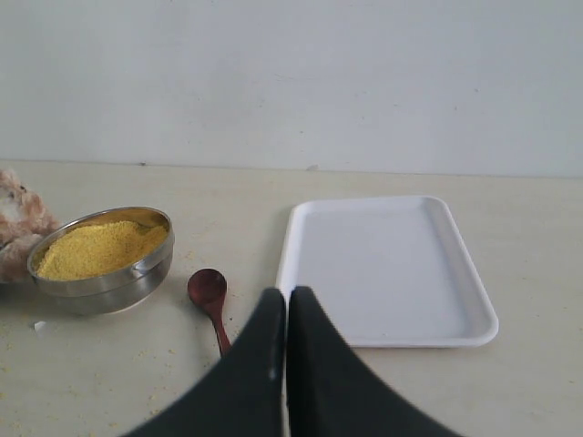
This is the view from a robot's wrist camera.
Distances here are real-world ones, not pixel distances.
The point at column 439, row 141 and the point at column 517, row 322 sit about 31.3 cm from each other.
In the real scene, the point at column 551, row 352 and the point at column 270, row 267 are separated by 27.2 cm, point to point.
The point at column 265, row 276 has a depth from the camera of 48.6 cm.
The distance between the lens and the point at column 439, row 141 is 64.0 cm.
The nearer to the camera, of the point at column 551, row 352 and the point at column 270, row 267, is the point at column 551, row 352.
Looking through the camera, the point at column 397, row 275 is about 46.4 cm away.
